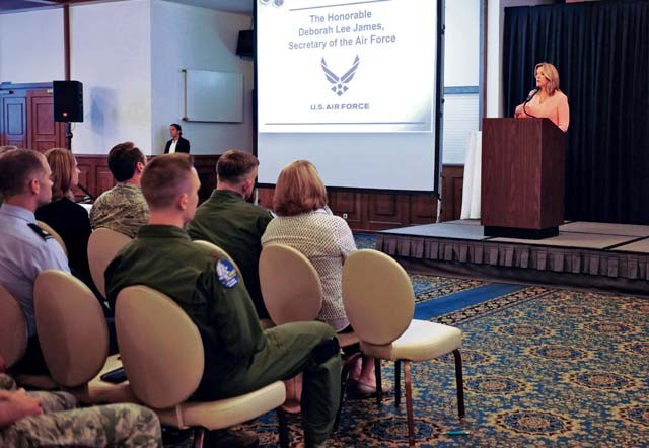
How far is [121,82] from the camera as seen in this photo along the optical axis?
11141 mm

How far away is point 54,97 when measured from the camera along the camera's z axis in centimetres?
1086

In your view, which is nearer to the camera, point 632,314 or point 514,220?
point 632,314

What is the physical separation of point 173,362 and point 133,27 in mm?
9449

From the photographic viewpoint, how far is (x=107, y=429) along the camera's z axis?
6.87 ft

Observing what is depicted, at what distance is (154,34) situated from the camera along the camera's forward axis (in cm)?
1081

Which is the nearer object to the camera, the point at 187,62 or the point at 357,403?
the point at 357,403

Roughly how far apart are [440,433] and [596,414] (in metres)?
0.69

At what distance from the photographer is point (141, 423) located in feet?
7.00

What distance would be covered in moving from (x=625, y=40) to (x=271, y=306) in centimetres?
655

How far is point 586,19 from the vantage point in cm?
862

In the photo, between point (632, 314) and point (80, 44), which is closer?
point (632, 314)

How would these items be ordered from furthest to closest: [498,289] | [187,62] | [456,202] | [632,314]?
[187,62] → [456,202] → [498,289] → [632,314]

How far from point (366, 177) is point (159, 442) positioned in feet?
19.5

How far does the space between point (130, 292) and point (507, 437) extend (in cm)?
159

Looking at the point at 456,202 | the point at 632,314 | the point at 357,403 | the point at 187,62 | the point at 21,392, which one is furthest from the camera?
the point at 187,62

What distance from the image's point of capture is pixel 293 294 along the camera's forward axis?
3.05 meters

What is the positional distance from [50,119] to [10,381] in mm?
10348

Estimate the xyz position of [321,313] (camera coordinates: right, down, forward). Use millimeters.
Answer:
(-10, 340, 3168)

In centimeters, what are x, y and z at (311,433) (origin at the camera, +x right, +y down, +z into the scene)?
(-4, 64, 257)

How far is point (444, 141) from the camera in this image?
9406 mm

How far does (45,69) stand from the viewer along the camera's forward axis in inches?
468

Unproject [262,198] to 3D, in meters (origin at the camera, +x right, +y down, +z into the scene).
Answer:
(-0.78, -0.32, 10.41)
